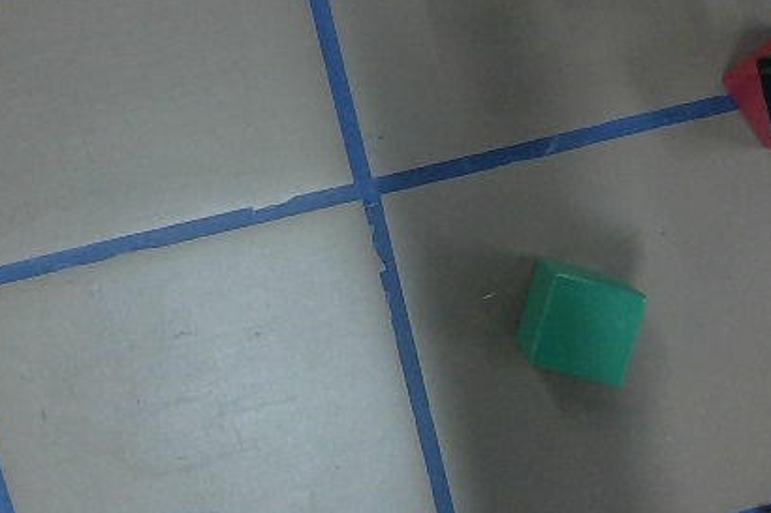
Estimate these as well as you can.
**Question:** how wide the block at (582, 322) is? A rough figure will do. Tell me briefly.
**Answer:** Roughly 2 inches.

